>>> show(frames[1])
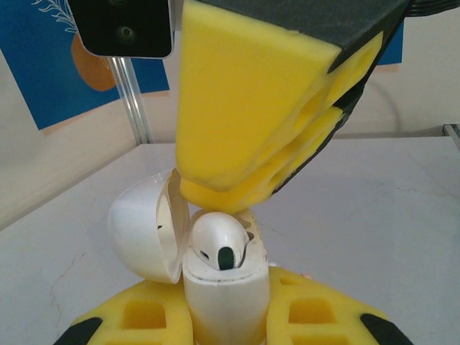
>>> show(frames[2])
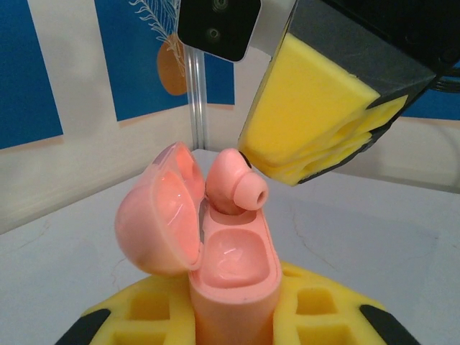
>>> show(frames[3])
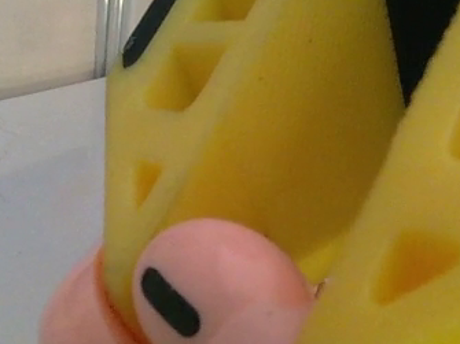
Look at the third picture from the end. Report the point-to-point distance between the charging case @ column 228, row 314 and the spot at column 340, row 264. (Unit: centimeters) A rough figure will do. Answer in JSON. {"value_cm": 28}
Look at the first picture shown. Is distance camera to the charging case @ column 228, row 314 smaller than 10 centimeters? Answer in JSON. {"value": true}
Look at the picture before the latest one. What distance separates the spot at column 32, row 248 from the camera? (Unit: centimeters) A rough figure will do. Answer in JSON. {"value_cm": 42}
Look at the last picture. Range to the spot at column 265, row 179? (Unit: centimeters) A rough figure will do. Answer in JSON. {"value_cm": 6}
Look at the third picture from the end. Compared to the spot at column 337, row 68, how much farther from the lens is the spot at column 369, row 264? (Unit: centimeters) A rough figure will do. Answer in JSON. {"value_cm": 24}
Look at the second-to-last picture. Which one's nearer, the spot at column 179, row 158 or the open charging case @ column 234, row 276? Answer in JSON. {"value": "open charging case @ column 234, row 276"}
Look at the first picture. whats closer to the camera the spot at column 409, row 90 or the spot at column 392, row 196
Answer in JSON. {"value": "spot at column 392, row 196"}
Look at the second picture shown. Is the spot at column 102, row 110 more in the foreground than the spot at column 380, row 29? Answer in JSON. {"value": false}
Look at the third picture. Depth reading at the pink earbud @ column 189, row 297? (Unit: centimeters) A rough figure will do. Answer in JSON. {"value_cm": 4}
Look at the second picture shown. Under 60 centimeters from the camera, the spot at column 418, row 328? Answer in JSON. {"value": true}
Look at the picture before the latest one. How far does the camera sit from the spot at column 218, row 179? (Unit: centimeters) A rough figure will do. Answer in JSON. {"value_cm": 9}
